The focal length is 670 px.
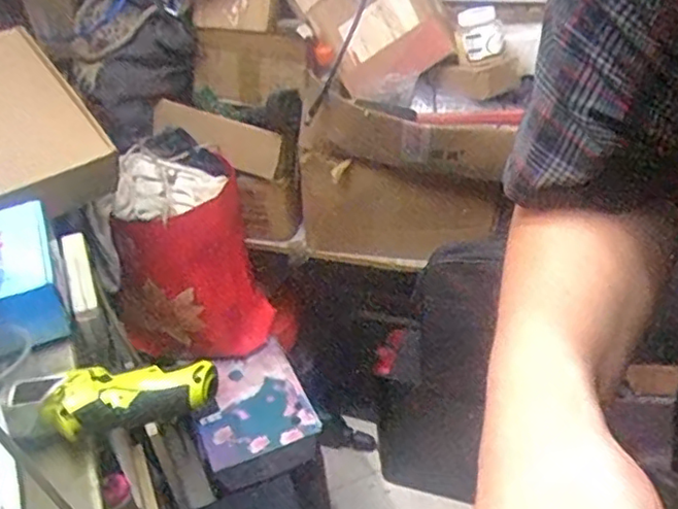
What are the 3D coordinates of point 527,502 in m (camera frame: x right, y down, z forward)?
(0.070, 0.092, 0.248)

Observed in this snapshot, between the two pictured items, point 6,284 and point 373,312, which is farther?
point 373,312

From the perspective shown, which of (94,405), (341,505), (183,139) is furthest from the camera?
(341,505)

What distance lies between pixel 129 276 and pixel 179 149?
0.895ft

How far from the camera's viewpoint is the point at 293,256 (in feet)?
4.837

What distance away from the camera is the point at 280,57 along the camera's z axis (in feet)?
4.315

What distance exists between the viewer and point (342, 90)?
110.6 cm

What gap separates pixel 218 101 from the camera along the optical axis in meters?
1.366

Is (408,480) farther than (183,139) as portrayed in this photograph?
Yes

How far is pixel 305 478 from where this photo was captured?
45.34 inches

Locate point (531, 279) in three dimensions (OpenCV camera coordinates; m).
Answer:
(0.101, 0.013, 0.351)

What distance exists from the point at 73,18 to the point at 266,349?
95.1cm

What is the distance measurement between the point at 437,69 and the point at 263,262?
22.43 inches

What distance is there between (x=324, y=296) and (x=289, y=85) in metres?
0.534

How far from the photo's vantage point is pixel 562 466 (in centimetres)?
25.3

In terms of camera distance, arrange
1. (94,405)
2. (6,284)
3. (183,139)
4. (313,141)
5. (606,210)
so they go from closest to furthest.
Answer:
(606,210)
(94,405)
(6,284)
(313,141)
(183,139)

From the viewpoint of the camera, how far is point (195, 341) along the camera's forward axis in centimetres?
138.6

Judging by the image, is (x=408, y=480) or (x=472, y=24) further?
(x=408, y=480)

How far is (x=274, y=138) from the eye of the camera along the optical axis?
1342 millimetres

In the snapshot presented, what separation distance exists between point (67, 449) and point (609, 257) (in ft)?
1.560

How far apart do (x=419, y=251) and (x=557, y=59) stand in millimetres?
983

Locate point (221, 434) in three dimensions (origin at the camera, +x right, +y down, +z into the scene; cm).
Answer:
(-21.4, 32.6, 121.1)

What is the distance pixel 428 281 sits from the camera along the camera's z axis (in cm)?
122.1
